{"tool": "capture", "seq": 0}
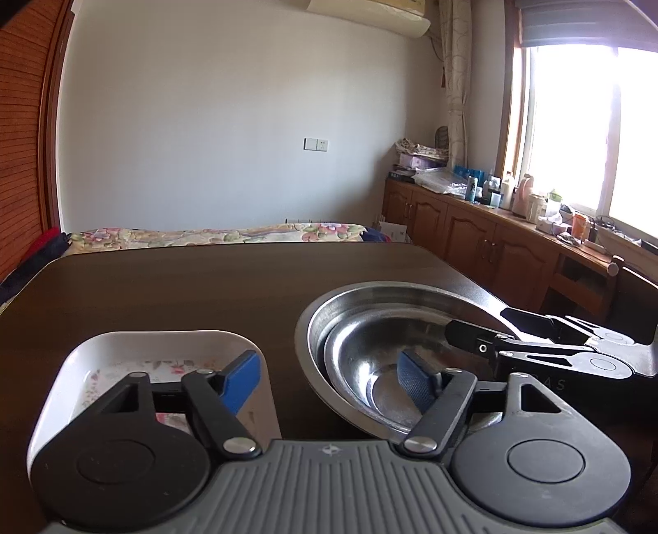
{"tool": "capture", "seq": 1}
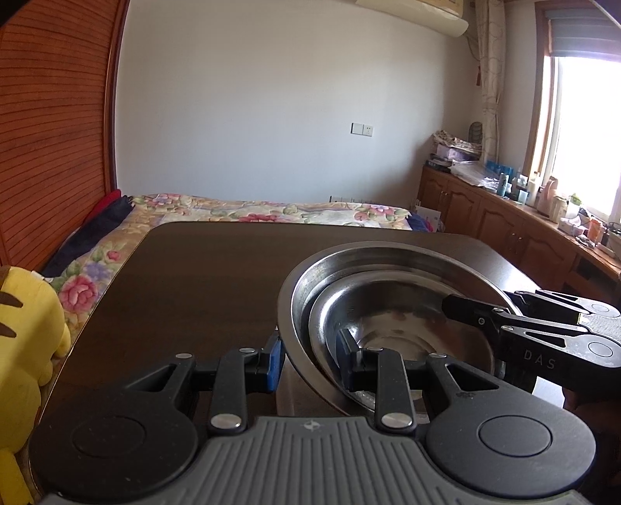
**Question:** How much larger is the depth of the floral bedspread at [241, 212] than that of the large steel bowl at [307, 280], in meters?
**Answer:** 1.06m

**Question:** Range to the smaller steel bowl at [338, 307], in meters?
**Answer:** 0.20m

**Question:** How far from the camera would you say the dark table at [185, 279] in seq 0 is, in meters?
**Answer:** 0.33m

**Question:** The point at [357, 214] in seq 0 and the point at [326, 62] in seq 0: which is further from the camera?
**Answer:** The point at [357, 214] in seq 0

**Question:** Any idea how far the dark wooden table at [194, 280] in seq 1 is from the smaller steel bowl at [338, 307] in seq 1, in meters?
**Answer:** 0.20m

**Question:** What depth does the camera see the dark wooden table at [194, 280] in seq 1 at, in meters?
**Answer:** 0.32m

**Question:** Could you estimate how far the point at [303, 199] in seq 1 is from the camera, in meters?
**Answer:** 2.12m

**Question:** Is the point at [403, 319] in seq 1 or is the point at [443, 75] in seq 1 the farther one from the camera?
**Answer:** The point at [443, 75] in seq 1

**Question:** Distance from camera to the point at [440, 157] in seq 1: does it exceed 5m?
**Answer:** No

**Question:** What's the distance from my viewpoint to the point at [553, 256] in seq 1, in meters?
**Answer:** 1.00m

